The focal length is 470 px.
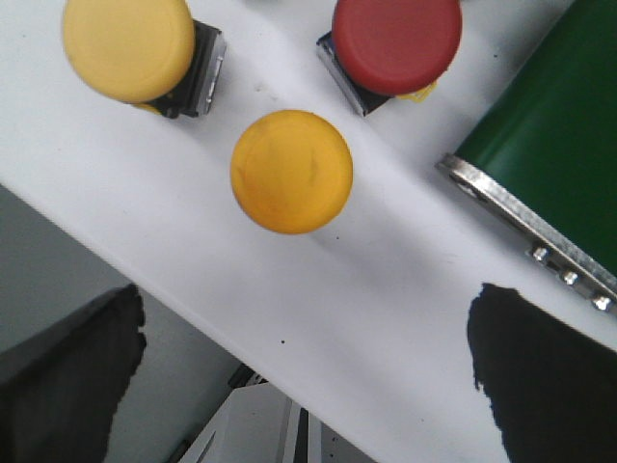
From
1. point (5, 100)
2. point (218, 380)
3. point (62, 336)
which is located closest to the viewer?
point (62, 336)

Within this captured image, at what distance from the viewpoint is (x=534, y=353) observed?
8.2 cm

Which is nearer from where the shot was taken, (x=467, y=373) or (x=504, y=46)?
(x=504, y=46)

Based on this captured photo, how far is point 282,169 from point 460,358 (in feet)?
0.477

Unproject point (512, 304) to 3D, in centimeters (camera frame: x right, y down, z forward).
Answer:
(3.9, 1.8, 9.1)

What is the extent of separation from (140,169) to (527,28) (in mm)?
183

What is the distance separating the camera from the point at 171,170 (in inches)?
8.48

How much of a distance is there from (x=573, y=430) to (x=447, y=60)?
0.341 ft

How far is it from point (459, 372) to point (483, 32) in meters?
0.158

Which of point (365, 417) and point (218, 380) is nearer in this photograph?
point (365, 417)

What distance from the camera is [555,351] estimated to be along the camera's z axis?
7.6 centimetres

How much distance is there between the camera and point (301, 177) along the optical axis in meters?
0.143

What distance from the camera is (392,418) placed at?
0.763 feet

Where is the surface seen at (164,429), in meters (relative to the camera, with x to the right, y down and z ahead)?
(-0.314, 0.476, 1.034)

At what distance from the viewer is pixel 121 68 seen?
0.452 ft

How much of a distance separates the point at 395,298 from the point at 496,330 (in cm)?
13.3

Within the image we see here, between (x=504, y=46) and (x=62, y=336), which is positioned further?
(x=504, y=46)

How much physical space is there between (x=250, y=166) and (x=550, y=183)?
9.4 cm

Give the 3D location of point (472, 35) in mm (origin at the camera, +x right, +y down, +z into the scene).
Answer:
(72, -77, 210)

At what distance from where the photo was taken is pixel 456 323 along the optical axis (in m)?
0.228

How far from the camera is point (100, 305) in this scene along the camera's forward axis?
0.298 ft

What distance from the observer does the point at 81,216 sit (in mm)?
217

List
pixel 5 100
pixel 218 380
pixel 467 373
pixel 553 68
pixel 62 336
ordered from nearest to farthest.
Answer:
pixel 62 336 < pixel 553 68 < pixel 5 100 < pixel 467 373 < pixel 218 380
